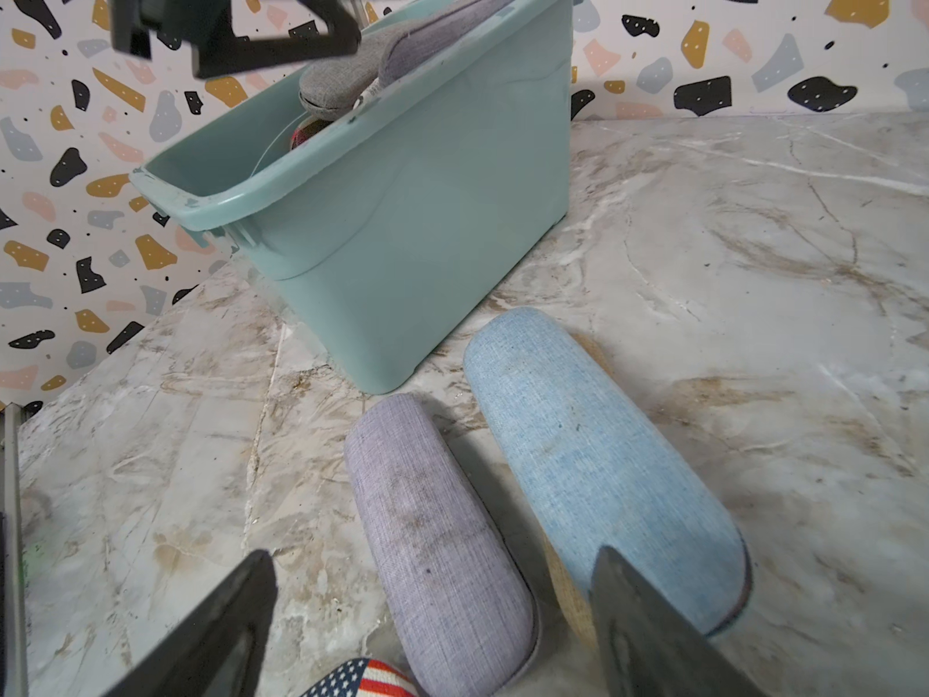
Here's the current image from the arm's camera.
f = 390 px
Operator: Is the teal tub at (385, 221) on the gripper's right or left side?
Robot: left
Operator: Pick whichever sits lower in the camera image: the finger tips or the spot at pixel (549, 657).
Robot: the spot at pixel (549, 657)
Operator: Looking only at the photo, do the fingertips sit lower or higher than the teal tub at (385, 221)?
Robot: lower
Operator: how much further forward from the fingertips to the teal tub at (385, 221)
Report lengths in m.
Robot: 0.174
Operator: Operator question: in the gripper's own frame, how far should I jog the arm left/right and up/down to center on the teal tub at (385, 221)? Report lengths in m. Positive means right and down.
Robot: (-0.030, -0.046)
